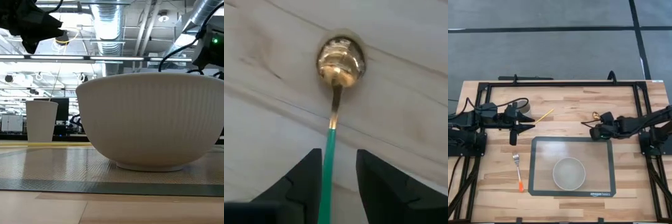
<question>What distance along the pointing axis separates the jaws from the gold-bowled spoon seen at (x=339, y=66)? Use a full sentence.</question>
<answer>Only counting the approach direction, the gold-bowled spoon seen at (x=339, y=66) is forward of the fingertip plane by 4.5 centimetres.</answer>
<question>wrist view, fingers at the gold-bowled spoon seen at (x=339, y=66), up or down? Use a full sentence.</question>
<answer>To be aimed dead at the gold-bowled spoon seen at (x=339, y=66), I should move in my camera view up.</answer>
